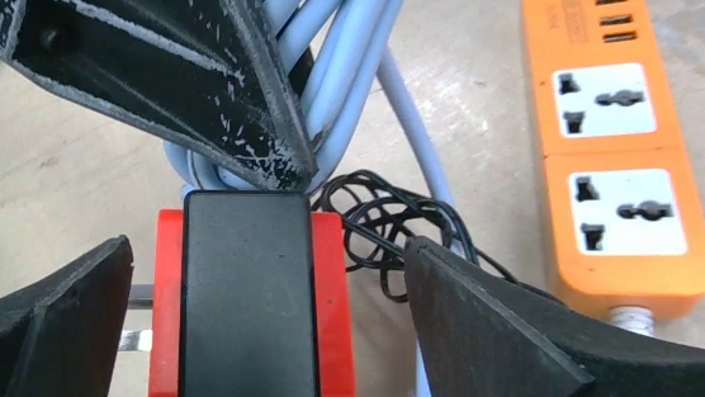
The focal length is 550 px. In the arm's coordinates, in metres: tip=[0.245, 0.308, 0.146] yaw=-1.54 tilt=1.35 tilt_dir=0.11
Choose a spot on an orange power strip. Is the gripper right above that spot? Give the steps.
Orange power strip: pixel (633, 255)
Spot straight below the gripper: (268, 247)
Error right in the image ≈ 0.106 m
Error up in the image ≈ 0.013 m
Image right, in the arm's axes = (cos(yaw), sin(yaw)) = (cos(-1.54), sin(-1.54)) = (0.031, -1.000)
Image up, in the arm's axes = (-sin(yaw), cos(yaw)) = (1.000, 0.031)
Move = error right · image right + error up · image up = 0.106 · (0.031, -1.000) + 0.013 · (1.000, 0.031) = (0.016, -0.106) m
New position = tip + move = (0.245, 0.308) + (0.016, -0.106) = (0.261, 0.202) m
Distance to move = √(0.016² + (-0.106)²) = 0.107 m
Lined up (within 0.02 m)? 0.107 ≥ 0.02, so no
